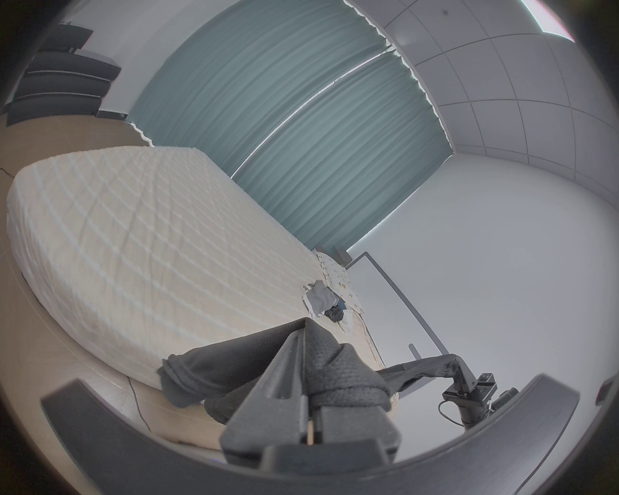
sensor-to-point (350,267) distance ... 1.98 m
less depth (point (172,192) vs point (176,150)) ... point (172,192)
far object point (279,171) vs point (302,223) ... point (302,223)
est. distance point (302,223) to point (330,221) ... 0.36 m
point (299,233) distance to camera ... 2.10 m
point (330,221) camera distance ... 2.09 m
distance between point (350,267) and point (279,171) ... 1.38 m
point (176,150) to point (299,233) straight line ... 1.55 m
